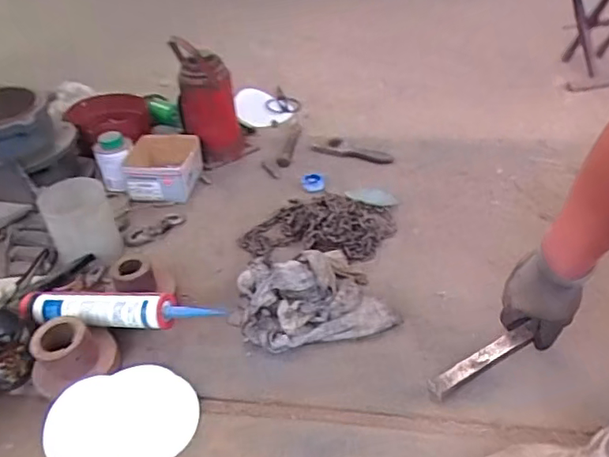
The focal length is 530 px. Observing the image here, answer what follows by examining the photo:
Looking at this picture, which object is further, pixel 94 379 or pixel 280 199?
pixel 280 199

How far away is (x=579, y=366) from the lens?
0.744 meters

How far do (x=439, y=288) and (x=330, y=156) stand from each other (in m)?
0.534

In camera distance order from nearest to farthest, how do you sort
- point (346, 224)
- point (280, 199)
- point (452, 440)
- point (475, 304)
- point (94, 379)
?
1. point (452, 440)
2. point (94, 379)
3. point (475, 304)
4. point (346, 224)
5. point (280, 199)

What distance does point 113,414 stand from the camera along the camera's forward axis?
73.2 centimetres

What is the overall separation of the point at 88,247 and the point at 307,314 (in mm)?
486

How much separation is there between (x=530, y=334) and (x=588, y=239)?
226mm

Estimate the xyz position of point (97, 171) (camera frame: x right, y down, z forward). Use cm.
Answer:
(-48.4, -13.2, 125.6)

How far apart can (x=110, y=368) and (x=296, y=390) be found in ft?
0.898

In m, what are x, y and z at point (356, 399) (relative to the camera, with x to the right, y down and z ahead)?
(0.073, 0.239, 0.743)

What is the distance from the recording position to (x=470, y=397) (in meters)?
0.730

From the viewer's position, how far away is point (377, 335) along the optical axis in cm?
81.8

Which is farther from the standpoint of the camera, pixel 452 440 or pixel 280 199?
pixel 280 199

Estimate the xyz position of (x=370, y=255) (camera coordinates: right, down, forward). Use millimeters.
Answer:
(124, 51, 988)

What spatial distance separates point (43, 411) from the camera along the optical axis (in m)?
0.761

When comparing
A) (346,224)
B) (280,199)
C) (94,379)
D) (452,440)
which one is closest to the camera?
(452,440)

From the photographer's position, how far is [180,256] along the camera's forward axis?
1035 millimetres

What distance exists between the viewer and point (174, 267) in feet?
3.241

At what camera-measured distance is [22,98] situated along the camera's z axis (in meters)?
1.240

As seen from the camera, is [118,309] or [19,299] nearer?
[118,309]

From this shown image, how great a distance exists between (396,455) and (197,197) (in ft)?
2.415

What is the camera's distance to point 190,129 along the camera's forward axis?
137.9 centimetres

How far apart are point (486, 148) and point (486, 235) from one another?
351 millimetres
